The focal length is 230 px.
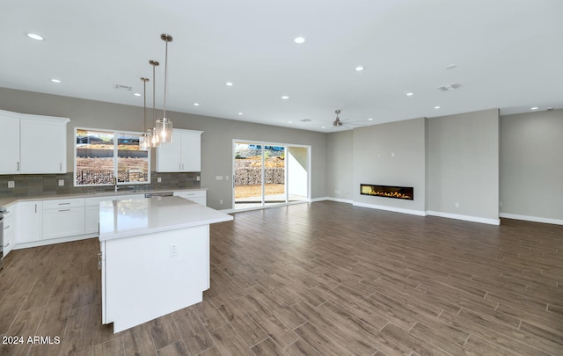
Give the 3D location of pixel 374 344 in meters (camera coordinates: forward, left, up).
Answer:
(1.92, -0.76, -1.36)

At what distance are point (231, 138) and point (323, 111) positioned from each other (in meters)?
2.89

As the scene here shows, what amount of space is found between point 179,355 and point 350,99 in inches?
195

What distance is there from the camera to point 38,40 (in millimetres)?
2748

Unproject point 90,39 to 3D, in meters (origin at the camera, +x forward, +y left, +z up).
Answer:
(2.70, 2.20, 1.60)

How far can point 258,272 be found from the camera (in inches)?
127

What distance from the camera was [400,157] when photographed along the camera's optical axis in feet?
24.1

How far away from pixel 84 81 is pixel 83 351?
410 centimetres

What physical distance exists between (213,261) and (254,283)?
96 cm

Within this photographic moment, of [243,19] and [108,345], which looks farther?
[243,19]

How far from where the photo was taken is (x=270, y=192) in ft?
28.0

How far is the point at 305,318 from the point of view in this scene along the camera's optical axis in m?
2.25

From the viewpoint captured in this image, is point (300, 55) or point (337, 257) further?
point (337, 257)

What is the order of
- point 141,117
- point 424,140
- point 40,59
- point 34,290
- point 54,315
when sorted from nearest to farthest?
point 54,315 < point 34,290 < point 40,59 < point 141,117 < point 424,140

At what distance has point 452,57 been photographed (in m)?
3.09

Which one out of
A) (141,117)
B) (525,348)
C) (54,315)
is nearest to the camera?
(525,348)

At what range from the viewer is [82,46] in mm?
2861

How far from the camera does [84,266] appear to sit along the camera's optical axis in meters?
3.37

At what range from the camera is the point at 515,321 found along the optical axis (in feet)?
7.24

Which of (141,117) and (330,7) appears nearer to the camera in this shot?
(330,7)

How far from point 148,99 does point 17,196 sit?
116 inches

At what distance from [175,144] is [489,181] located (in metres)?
7.91

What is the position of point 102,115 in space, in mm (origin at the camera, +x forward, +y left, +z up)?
(5176, 3947, 1377)
